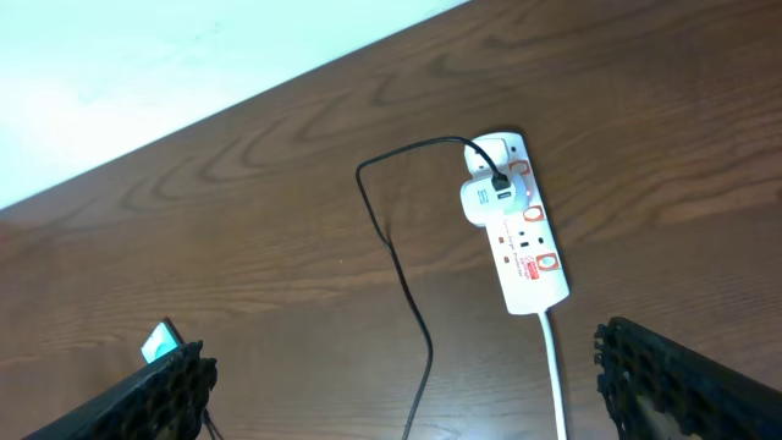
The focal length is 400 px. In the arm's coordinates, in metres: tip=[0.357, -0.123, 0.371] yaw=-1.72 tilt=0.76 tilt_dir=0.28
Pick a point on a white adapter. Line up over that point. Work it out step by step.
White adapter: at (506, 212)
Spot straight below the gripper: (516, 329)
Gap right in the picture ≈ 0.002 m
Gap up in the picture ≈ 0.120 m
Picture right, in the arm's axes = (cos(yaw), sin(yaw)) = (cos(-1.72), sin(-1.72)) = (-0.149, -0.989)
Picture up, in the arm's axes = (-sin(yaw), cos(yaw)) = (0.989, -0.149)
Move = gap right × picture right + gap up × picture up = 0.002 × (-0.149, -0.989) + 0.120 × (0.989, -0.149) = (0.118, -0.020) m
New position = tip + move = (0.357, -0.123) + (0.118, -0.020) = (0.475, -0.143) m
Length of the move = √(0.118² + (-0.020)²) = 0.120 m
Already lined up (within 0.02 m)? 0.120 ≥ 0.02, so no
